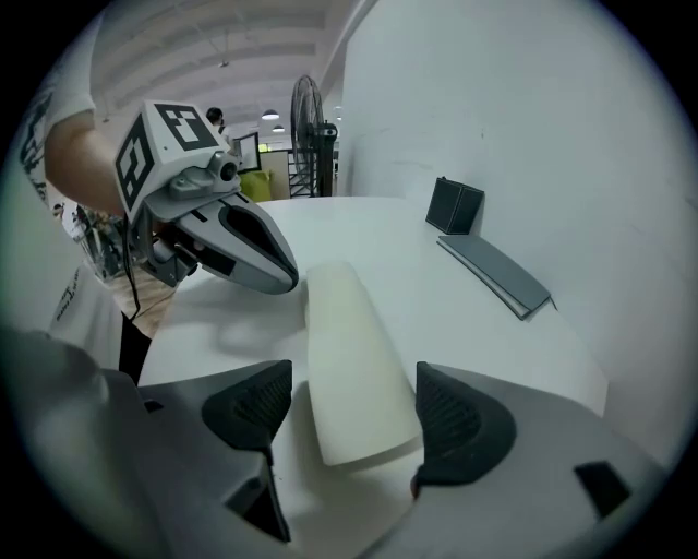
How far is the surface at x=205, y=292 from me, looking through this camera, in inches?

It's roughly 7.2 in from the lens.

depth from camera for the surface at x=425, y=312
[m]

About 0.190 m.

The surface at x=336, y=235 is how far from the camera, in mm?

It's 335 mm away.

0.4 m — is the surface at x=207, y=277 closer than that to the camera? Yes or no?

yes

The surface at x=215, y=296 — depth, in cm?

The camera is 18.0 cm from the surface at x=215, y=296.

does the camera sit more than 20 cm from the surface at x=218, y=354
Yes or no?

no

